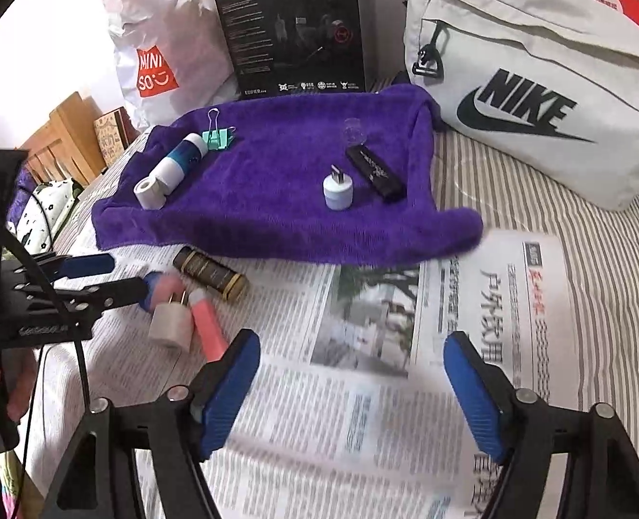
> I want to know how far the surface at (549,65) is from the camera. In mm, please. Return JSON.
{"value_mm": 161}
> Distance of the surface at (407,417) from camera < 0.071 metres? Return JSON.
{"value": false}
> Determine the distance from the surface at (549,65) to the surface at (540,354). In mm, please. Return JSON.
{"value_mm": 245}
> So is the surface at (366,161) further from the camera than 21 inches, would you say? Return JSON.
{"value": false}
